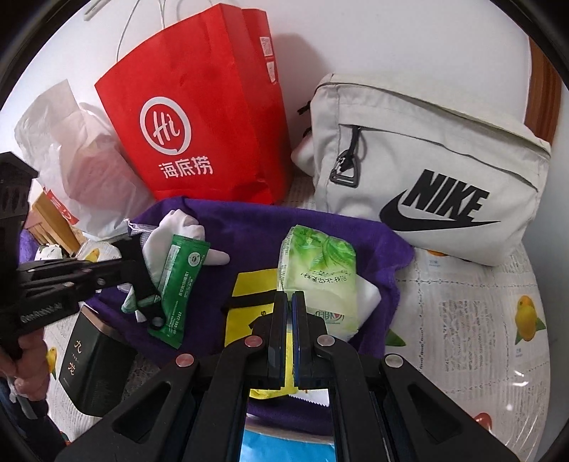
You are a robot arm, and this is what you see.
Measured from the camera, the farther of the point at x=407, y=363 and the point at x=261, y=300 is the point at x=261, y=300.
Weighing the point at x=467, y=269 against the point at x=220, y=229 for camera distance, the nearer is the point at x=467, y=269.
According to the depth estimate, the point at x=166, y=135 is 0.216 m from the camera.
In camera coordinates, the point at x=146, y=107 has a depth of 0.184 m.
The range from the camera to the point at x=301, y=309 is 0.104 m.
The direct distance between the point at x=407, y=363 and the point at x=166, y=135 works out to 0.303 m.
